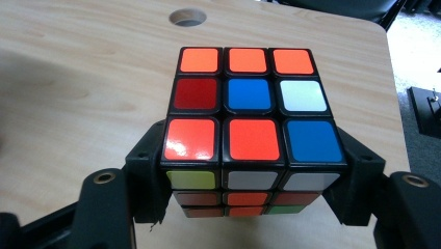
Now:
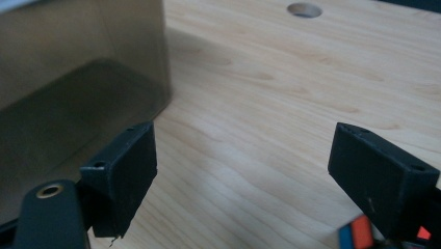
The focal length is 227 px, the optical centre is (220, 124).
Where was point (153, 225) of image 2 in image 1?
out of view
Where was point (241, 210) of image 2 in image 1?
out of view
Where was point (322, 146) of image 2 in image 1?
hidden
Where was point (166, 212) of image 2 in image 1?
out of view
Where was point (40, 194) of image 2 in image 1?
on the gripper
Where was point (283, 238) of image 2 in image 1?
out of view
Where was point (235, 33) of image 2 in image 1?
[102, 54]
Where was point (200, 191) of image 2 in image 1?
out of view
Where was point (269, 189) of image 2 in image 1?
out of view
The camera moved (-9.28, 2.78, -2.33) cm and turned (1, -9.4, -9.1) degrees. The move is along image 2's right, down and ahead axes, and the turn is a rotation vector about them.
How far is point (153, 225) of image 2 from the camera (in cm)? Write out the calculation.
Same point in image 1: out of view, so can't triangulate
Depth by eye ≈ 14.5 cm
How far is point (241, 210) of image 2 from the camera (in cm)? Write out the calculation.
Same point in image 1: out of view, so can't triangulate
Depth by eye ≈ 15.0 cm
